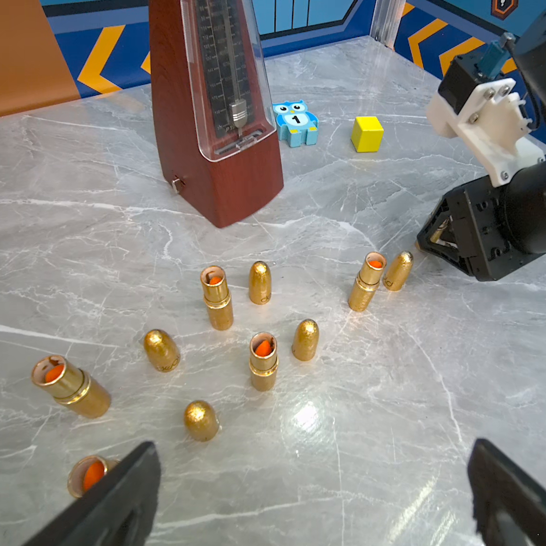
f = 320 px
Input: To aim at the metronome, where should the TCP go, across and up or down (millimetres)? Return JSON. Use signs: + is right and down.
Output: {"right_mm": -82, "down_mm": -74}
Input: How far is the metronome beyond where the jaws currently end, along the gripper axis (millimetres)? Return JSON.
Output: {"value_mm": 219}
